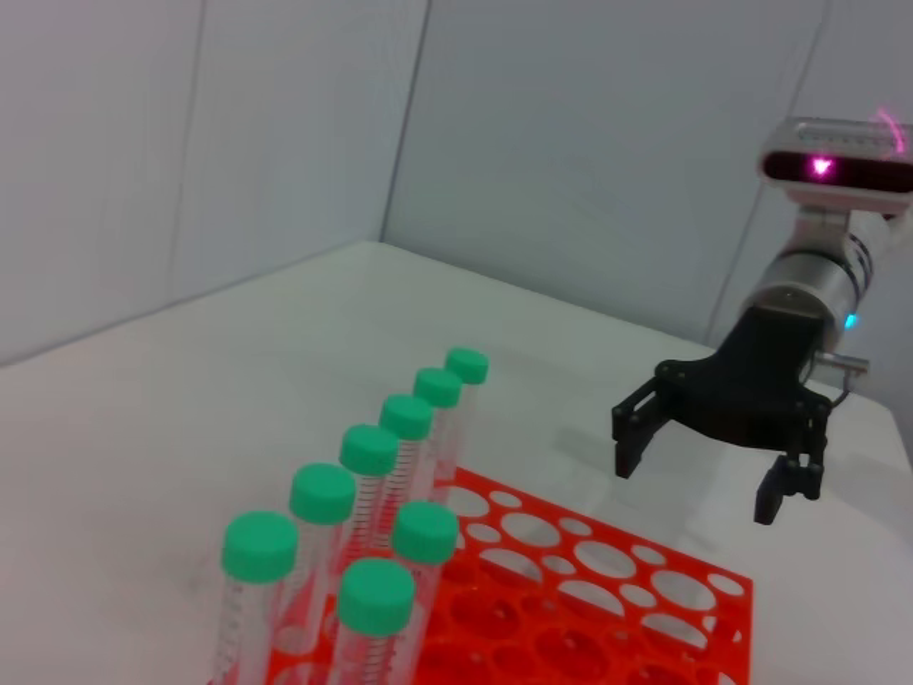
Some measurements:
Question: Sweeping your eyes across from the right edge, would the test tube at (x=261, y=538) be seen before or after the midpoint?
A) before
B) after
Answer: B

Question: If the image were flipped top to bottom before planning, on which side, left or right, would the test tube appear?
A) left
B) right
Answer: A

